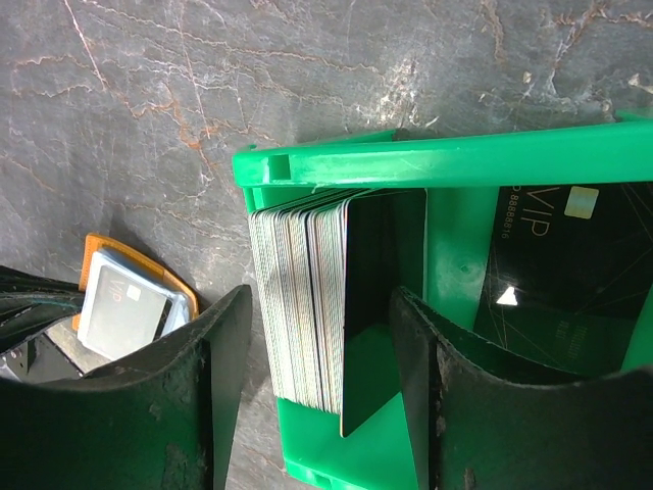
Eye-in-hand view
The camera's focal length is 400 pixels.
Estimate the camera's range to the surface at [212, 197]. Report lengths in inches. No need to be exact.
Answer: 9 inches
The surface at [89, 35] vs the surface at [100, 305]: is the first one nearer the camera? Write 1 for yes and 0 for no.
Answer: 1
Say how far the surface at [543, 110] is from the surface at [151, 184]. Report lengths in inches. No need to be exact.
Answer: 9 inches
So how far away from us is the surface at [591, 120] in this picture, in inches? No need to be exact.
Answer: 5 inches
Please tell me the depth of the surface at [373, 360] as seen from the camera. Report lengths in inches. No need to be exact.
Answer: 6 inches
Estimate the distance from the camera to the surface at [543, 110]. Report lengths in inches. No need to be exact.
Answer: 6 inches
Need depth of the surface at [151, 184] from the camera. Report lengths in inches. No need to be exact.
Answer: 10 inches
